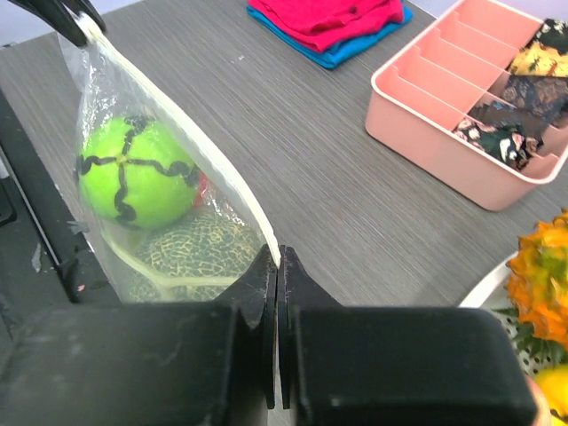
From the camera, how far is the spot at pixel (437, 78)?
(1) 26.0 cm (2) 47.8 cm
(2) 47.8 cm
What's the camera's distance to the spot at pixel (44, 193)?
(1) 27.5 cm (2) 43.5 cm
(2) 43.5 cm
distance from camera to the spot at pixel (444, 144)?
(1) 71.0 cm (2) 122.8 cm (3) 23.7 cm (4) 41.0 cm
(4) 41.0 cm
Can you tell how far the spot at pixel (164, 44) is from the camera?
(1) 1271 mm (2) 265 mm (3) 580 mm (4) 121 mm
(3) 580 mm
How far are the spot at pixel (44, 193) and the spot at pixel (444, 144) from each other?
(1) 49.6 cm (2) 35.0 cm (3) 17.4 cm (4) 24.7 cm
(1) 49.6 cm
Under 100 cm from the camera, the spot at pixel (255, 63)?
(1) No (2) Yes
(2) Yes
